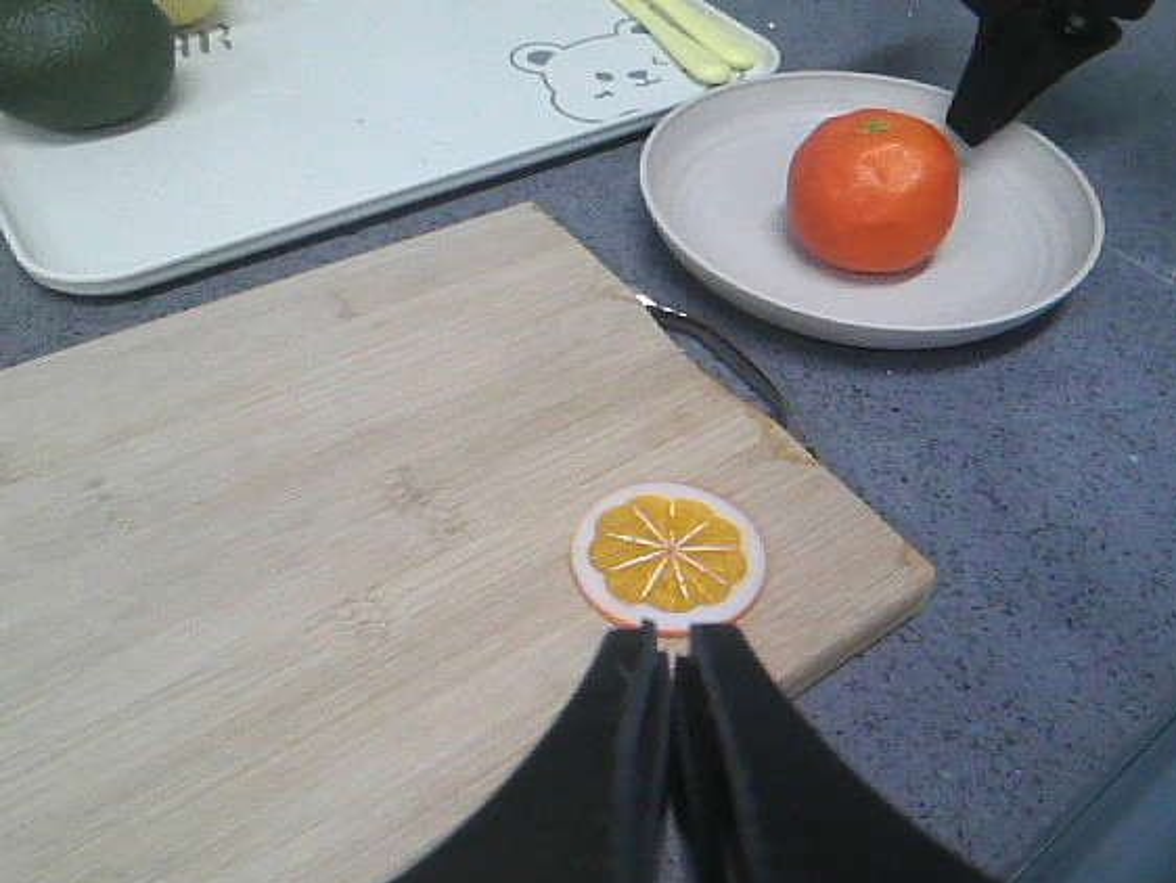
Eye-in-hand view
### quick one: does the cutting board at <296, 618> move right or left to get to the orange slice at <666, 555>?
right

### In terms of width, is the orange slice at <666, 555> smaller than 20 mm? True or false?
false

